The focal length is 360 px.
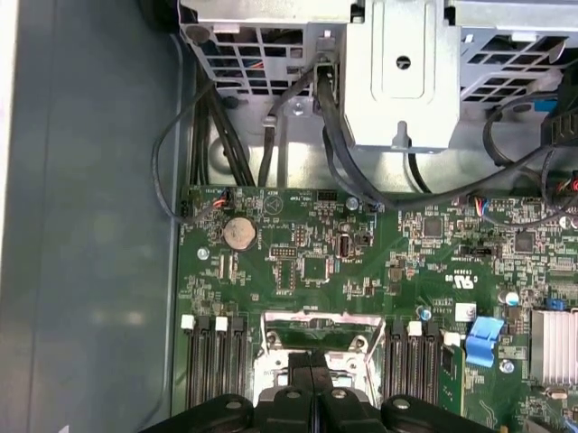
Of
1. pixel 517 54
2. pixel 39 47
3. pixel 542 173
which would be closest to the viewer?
pixel 39 47

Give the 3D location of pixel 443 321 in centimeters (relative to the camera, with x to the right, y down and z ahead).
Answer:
(9.9, 6.4, 22.5)

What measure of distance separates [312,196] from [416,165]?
2.77 inches

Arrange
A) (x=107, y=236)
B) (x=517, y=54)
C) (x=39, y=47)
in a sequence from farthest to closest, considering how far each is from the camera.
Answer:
1. (x=517, y=54)
2. (x=107, y=236)
3. (x=39, y=47)

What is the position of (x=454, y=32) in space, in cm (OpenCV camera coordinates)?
(7.1, -7.9, 14.9)

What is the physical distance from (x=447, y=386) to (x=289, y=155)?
17.3cm

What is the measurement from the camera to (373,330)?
0.741 feet

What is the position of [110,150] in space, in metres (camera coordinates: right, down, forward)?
(-0.075, -0.030, 0.151)

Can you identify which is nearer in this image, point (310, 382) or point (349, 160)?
point (310, 382)

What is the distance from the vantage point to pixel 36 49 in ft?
0.350

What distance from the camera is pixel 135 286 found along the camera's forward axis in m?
0.180

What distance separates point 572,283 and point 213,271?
22.7cm

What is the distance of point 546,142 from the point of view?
18.1 cm

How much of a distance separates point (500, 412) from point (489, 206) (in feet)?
0.426

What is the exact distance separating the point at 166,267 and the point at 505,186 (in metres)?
0.227

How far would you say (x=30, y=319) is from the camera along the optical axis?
0.108 m

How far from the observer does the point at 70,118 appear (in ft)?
0.408

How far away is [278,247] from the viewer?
9.04 inches

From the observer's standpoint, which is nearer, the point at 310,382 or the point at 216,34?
the point at 310,382

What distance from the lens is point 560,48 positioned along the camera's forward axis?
6.35 inches

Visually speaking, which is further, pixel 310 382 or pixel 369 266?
pixel 369 266

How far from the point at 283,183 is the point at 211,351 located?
118 millimetres

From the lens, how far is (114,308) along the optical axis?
0.159 meters
